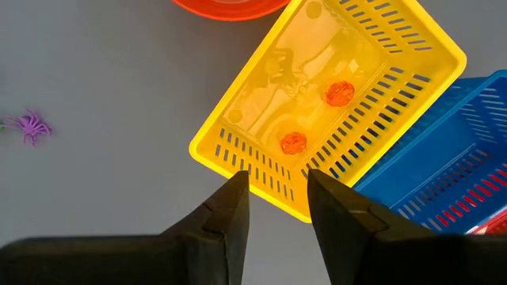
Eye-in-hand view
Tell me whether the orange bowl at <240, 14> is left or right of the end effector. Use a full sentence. For alignment with the orange bowl at <240, 14>, the direction of travel is left.
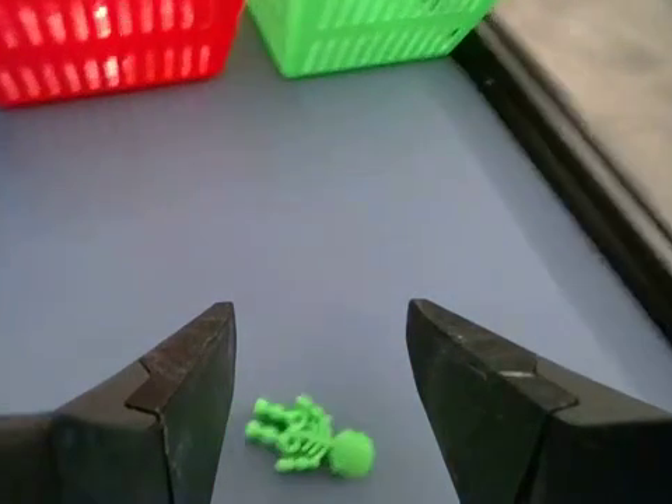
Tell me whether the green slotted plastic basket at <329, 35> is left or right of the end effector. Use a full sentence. For alignment with the green slotted plastic basket at <329, 35>, the direction of travel is right.
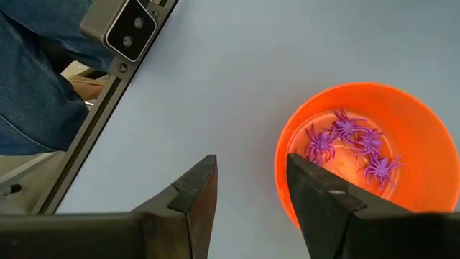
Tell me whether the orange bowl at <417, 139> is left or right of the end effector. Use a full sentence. For alignment with the orange bowl at <417, 139>, the direction of travel is right.
